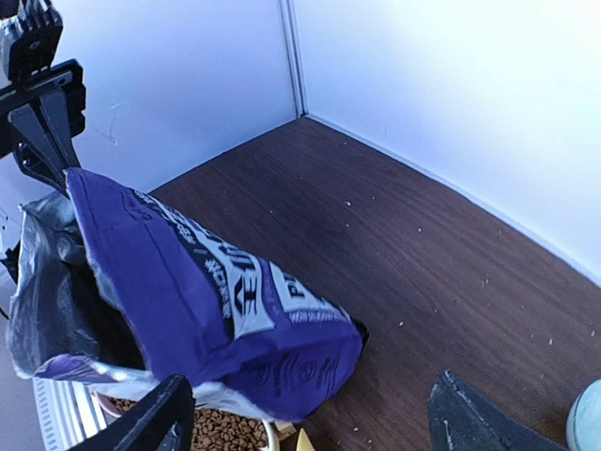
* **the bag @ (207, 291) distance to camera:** 6.7 inches
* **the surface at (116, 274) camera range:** 5.2 inches
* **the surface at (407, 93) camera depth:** 22.9 inches
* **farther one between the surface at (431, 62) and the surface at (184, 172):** the surface at (184, 172)
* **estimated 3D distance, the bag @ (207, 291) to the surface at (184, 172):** 26.7 inches
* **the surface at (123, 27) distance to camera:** 19.7 inches
